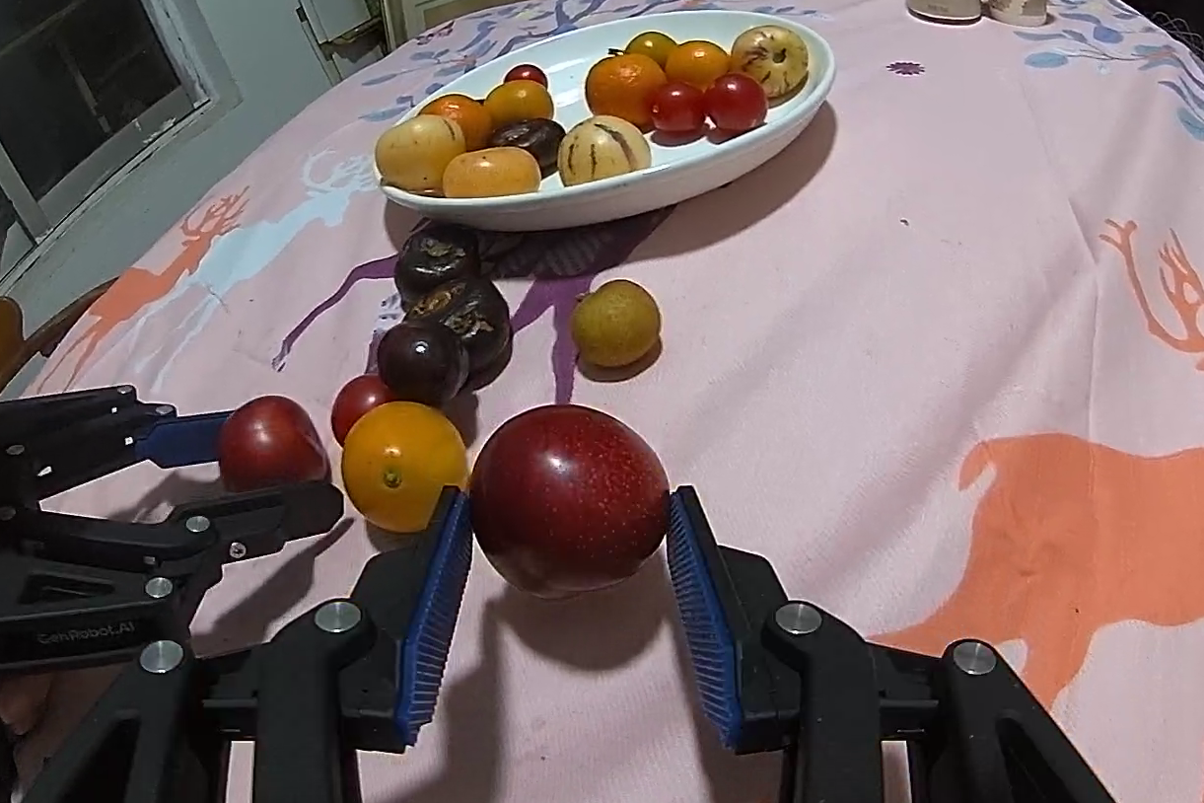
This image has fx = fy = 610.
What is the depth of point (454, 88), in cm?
38.3
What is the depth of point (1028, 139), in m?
0.23
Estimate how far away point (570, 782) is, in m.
0.11
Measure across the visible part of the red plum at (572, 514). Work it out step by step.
Real size ≈ 3.7 cm
Opposite edges: (551, 405), (588, 591)
Size in the image = √((588 - 551)² + (591 - 405)²) = 190 px
